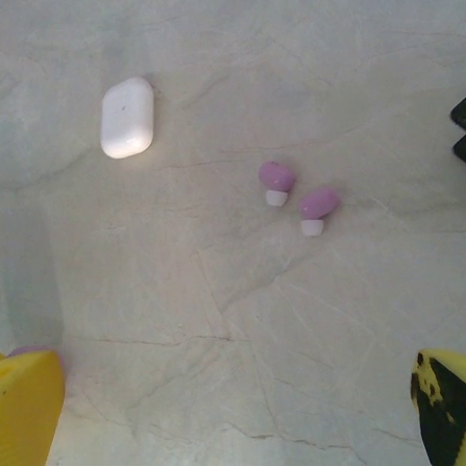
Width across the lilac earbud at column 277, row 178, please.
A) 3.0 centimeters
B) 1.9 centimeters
B
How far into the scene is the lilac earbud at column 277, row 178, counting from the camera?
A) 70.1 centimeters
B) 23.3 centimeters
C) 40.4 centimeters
B
